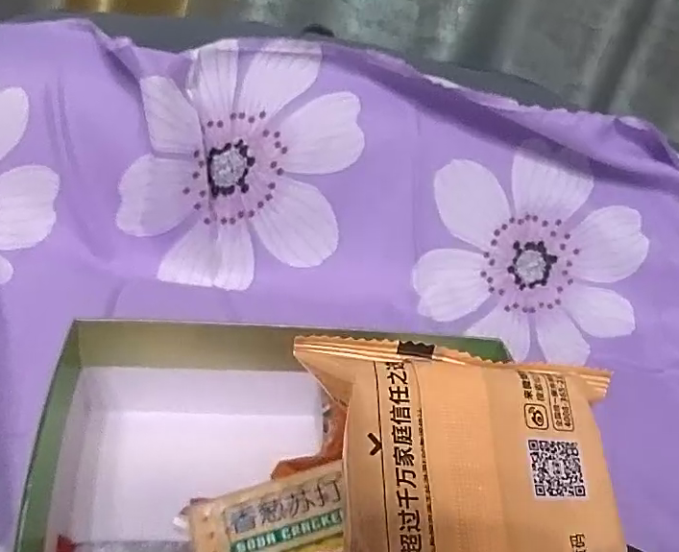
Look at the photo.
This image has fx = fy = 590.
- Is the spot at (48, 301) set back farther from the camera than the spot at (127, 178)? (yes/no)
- no
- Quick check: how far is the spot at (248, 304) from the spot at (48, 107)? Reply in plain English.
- ~0.268 meters
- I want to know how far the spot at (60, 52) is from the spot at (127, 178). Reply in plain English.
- About 0.151 meters apart.
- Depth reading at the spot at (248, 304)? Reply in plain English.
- It's roughly 0.507 meters from the lens.
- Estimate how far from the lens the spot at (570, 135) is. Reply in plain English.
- It's roughly 0.518 meters from the lens.
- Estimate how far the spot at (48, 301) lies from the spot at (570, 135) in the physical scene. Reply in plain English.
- About 0.474 meters.
